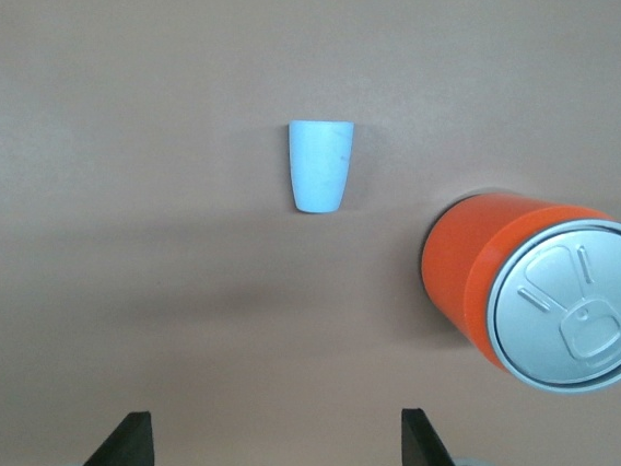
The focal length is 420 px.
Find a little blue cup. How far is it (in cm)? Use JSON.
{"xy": [319, 164], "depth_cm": 48.2}
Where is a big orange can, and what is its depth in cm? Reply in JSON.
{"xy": [531, 298], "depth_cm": 37.3}
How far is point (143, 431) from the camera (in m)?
0.14
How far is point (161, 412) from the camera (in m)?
0.63
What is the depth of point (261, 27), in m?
0.51
